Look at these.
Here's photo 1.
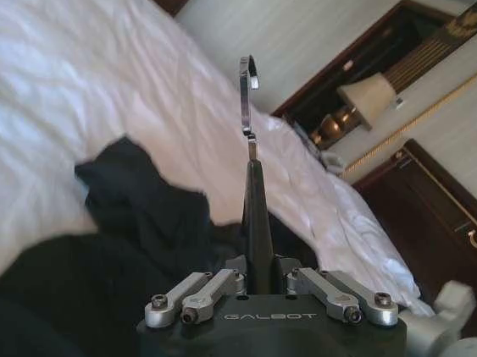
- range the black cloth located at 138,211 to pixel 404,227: 2.0 m
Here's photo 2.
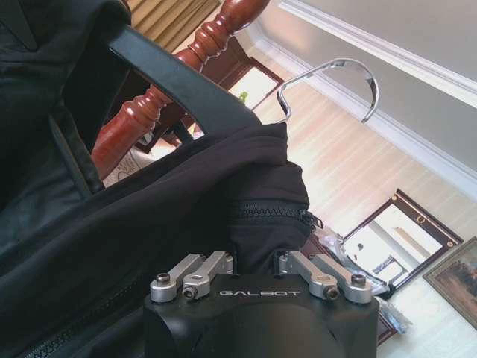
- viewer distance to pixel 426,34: 2.3 m
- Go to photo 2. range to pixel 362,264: 2.8 m
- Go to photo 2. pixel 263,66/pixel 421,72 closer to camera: pixel 421,72
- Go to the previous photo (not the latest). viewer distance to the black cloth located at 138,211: 0.4 m
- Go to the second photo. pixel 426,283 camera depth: 2.8 m
